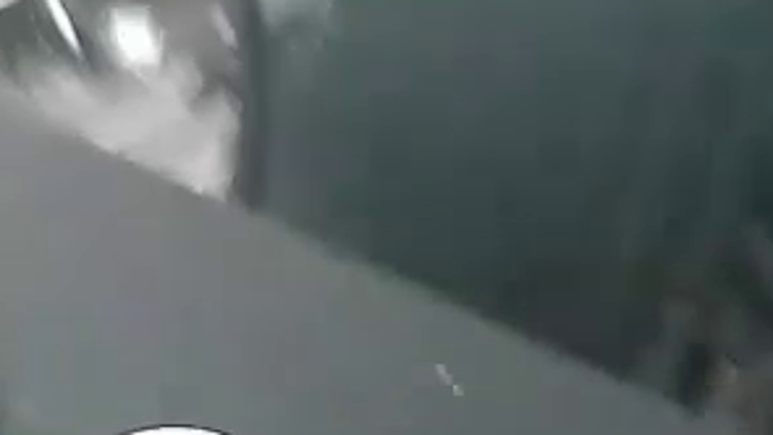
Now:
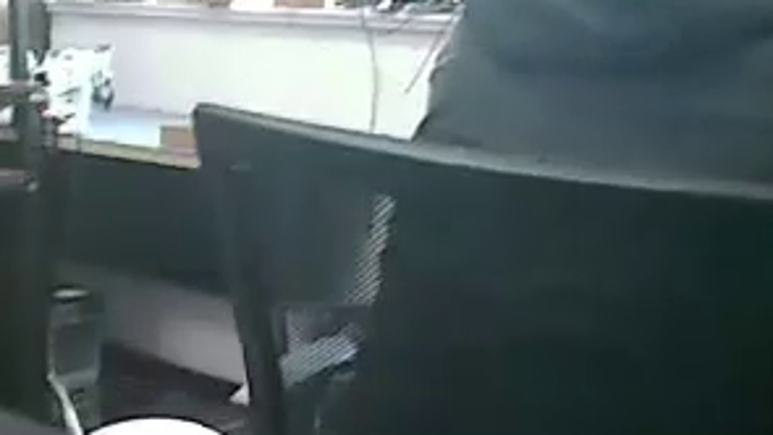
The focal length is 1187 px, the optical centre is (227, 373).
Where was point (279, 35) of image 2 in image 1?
out of view
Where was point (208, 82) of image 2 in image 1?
out of view
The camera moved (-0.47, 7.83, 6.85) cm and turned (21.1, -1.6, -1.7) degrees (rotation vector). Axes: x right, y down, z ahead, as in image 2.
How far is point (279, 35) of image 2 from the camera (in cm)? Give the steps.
In image 1: out of view, so can't triangulate
Estimated depth ≈ 265.8 cm
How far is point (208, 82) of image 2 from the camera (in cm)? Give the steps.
In image 1: out of view, so can't triangulate
Estimated depth ≈ 277.4 cm
